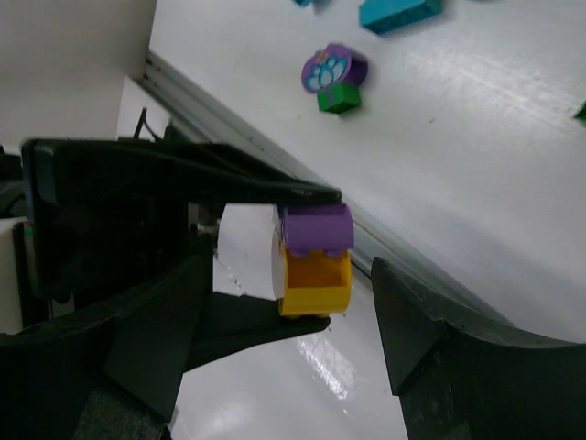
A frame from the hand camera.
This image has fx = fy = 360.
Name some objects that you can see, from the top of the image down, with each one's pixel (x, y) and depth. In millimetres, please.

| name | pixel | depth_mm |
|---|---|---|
| purple flower toy block | [334, 64] | 348 |
| green toy block | [340, 98] | 349 |
| purple flower toy block | [329, 229] | 165 |

